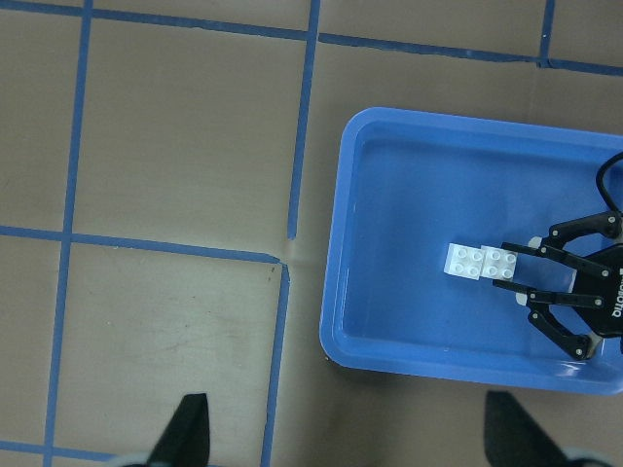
The distance between the lens and point (423, 130) is 0.457 m.
Point (222, 133) lies at a distance from point (74, 17) of about 0.199 m.
In this image, the depth of point (74, 17) is roughly 0.478 m.
Measured point to point, point (602, 73) and point (279, 426) are 0.513 m apart.
The distance separating point (423, 130) and point (454, 30) is roughly 0.118 m.
The depth at point (279, 426) is 0.494 m.
The estimated depth of point (602, 73) from the camera is 0.477 m.
